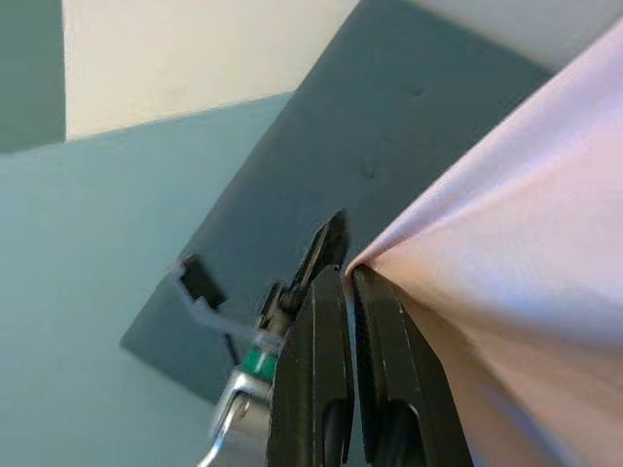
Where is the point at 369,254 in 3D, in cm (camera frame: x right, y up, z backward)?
(1.6, -0.7, -11.0)

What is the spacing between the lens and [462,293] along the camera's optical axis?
0.091 metres

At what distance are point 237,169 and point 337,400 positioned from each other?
0.715 m

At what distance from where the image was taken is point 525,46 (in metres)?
0.831

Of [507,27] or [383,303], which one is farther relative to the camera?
[507,27]

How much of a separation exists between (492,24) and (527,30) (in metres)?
0.071

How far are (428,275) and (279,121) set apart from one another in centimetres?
72.0

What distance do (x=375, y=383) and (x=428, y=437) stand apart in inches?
0.47

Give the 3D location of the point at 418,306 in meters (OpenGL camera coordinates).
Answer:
(0.026, -0.019, -0.096)

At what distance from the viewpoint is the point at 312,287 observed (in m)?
0.094

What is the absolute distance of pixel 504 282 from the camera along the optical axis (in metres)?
0.087

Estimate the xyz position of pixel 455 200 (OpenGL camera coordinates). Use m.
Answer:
(0.032, 0.006, -0.087)

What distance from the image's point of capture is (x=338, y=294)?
0.090m

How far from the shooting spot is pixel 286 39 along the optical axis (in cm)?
83.8

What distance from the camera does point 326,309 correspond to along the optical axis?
0.085m

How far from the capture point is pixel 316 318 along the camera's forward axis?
3.25 inches

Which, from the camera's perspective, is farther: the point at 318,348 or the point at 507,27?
the point at 507,27

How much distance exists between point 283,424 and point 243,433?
0.194 meters

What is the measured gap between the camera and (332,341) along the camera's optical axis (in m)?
0.077

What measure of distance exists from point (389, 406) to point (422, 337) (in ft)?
0.052
